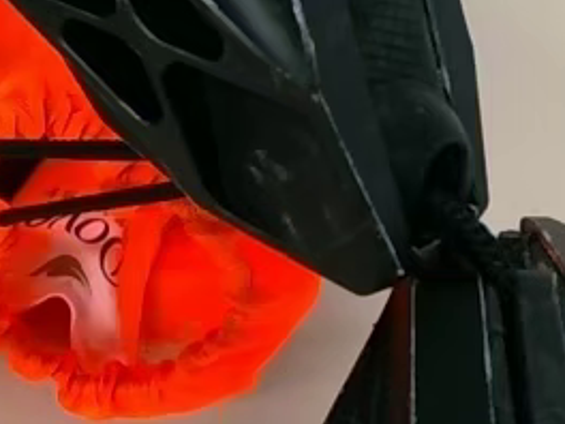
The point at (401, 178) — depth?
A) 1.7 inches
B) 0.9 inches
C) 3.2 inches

C

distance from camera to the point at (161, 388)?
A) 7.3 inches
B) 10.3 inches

A

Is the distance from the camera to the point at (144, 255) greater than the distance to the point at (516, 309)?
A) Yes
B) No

A

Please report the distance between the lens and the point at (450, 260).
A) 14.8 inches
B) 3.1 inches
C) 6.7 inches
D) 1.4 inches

B

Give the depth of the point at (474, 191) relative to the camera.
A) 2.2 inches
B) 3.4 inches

B

